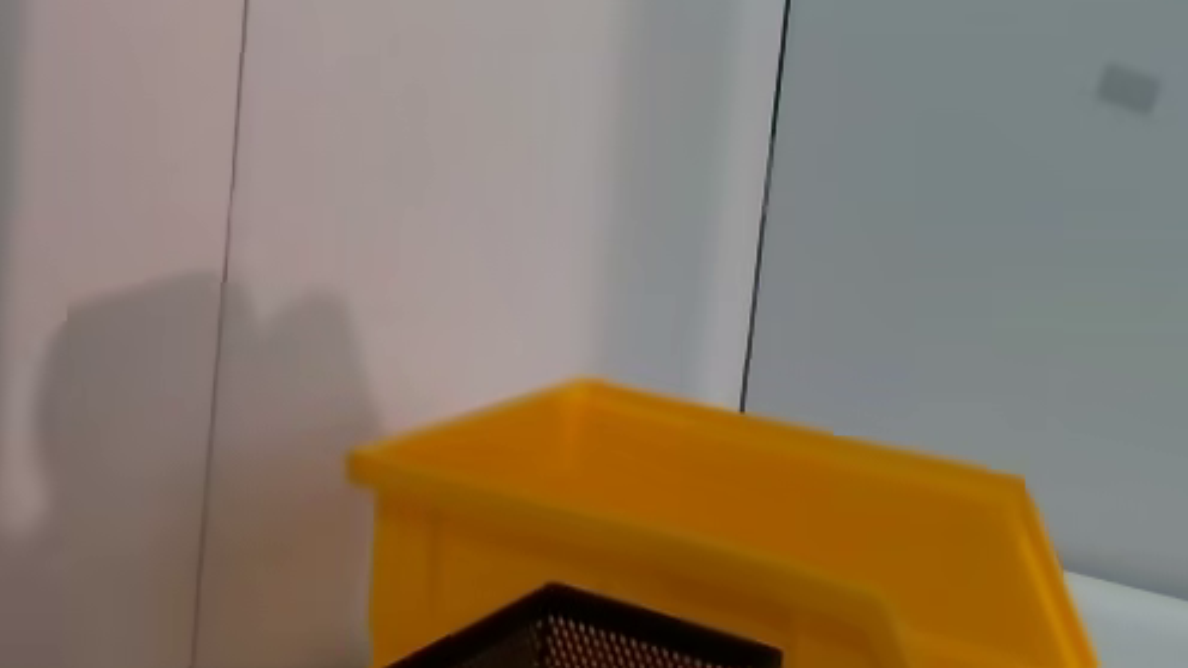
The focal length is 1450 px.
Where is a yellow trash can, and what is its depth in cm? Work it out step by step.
Position in the image: (904, 580)
Edge pixels: (373, 557), (1058, 565)
Size in the image = sqrt((1058 - 373)^2 + (565 - 557)^2) = 685 px
Actual size: about 22.5 cm
Distance = focal length * actual size / size in the image = 1450 * 22.5 / 685 = 47.6 cm
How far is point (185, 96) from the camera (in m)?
0.473
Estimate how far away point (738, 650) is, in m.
0.369
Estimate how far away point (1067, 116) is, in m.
0.777
